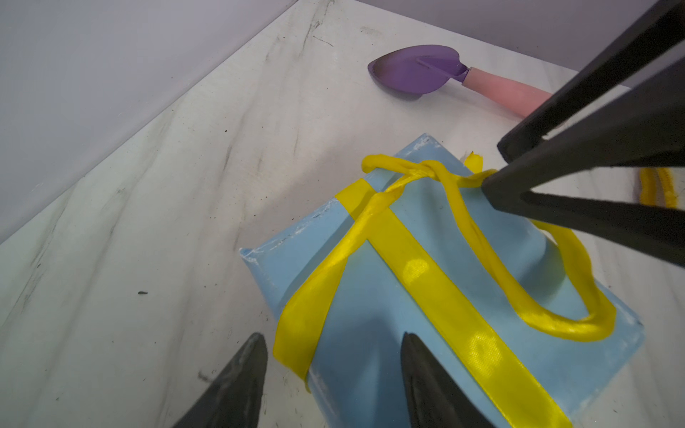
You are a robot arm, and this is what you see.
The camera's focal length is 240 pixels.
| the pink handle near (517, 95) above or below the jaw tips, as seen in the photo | Above. |
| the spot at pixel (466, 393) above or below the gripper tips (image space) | Below. |
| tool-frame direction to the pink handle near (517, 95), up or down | Up. |
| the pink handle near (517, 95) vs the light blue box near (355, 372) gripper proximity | The light blue box. |
